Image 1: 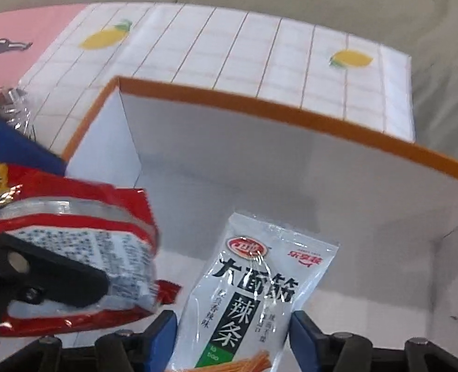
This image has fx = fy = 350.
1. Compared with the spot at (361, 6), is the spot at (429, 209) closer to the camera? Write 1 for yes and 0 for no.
1
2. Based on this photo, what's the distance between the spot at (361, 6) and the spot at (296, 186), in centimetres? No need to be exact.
about 41 centimeters
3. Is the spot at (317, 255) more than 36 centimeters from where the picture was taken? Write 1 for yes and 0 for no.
0
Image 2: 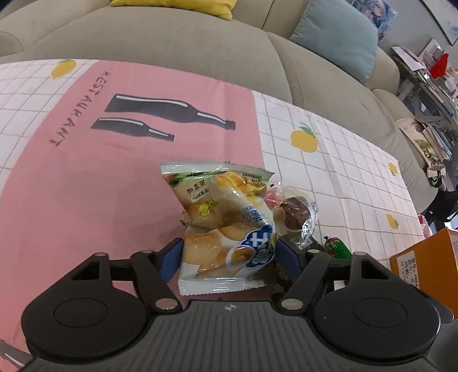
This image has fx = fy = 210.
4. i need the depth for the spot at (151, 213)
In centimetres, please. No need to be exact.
about 18 centimeters
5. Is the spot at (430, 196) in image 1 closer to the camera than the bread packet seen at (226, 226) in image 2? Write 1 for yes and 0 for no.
0
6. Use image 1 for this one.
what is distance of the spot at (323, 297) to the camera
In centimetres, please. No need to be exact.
about 27 centimeters
